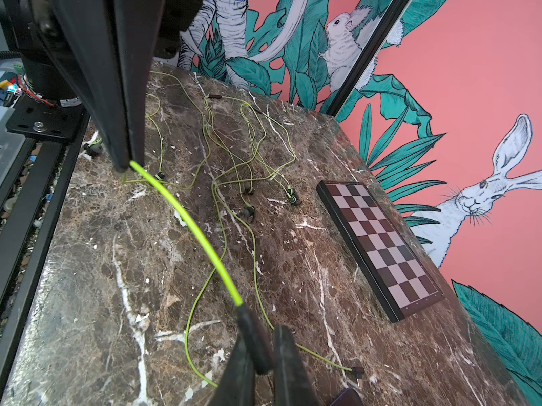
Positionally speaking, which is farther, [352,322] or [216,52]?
[216,52]

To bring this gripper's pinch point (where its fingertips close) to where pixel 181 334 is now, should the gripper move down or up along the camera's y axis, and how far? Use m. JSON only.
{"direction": "down", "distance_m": 0.082}

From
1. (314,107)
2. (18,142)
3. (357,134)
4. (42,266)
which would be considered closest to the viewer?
(42,266)

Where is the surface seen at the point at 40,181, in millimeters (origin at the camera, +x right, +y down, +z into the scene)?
(-294, -26, 277)

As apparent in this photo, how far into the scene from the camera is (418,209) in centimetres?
62.6

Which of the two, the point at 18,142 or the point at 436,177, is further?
the point at 436,177

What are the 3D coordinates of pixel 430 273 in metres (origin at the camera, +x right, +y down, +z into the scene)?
(0.352, 0.147, 0.514)

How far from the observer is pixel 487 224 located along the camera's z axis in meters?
0.509

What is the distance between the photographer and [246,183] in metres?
0.428

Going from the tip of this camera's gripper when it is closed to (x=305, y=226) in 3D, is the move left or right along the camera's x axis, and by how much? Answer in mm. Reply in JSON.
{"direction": "right", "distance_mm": 67}

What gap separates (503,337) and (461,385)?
19.8 cm

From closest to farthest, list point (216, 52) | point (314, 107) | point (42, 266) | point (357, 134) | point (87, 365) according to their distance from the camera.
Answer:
point (87, 365) → point (42, 266) → point (216, 52) → point (357, 134) → point (314, 107)

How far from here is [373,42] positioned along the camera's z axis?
0.756 meters

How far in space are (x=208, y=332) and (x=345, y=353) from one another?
191 mm

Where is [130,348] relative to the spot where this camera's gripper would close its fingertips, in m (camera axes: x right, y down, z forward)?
(-0.136, 0.082, 0.122)

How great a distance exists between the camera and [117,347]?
0.698ft

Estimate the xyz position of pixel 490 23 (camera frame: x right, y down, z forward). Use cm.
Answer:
(48.3, -37.0, 53.2)

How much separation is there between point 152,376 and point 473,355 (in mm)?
530

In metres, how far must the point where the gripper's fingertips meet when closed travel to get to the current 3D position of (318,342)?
0.254

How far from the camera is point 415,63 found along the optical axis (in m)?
0.664

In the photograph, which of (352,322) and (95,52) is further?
(352,322)

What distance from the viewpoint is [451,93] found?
58.4 centimetres

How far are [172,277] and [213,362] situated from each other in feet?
0.335

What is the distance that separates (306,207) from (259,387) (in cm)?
30.1

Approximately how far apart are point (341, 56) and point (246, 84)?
330 mm

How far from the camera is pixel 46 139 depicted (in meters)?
0.311

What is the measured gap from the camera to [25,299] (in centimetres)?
20.5
